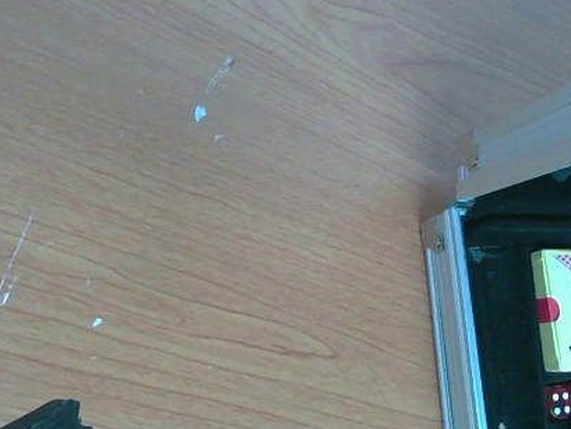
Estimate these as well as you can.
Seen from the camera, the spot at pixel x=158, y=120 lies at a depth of 26.5 centimetres.
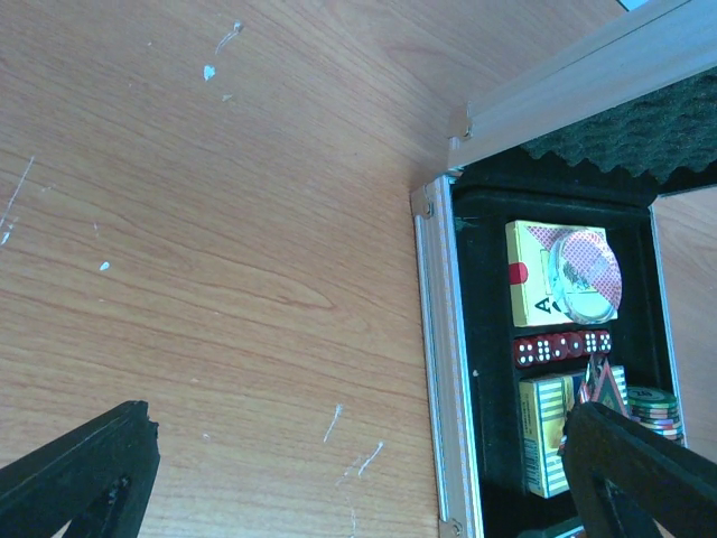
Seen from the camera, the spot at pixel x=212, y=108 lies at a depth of 21.7 centimetres.
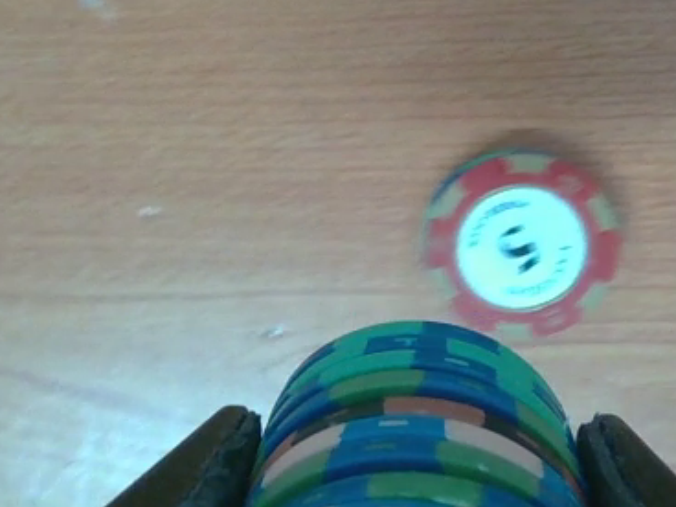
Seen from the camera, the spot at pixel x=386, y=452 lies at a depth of 6.8 centimetres.
